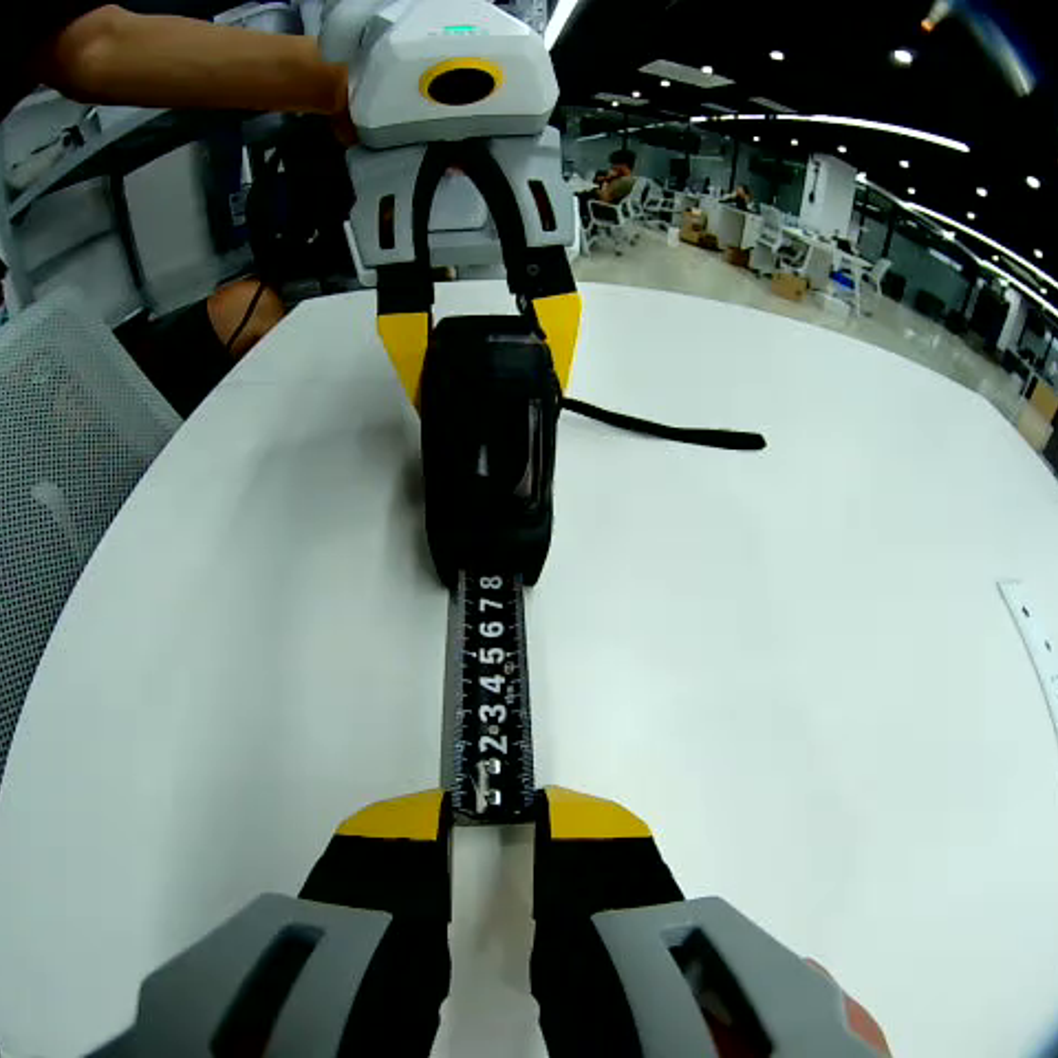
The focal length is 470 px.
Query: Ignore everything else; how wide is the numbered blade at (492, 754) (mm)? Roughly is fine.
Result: 21 millimetres.
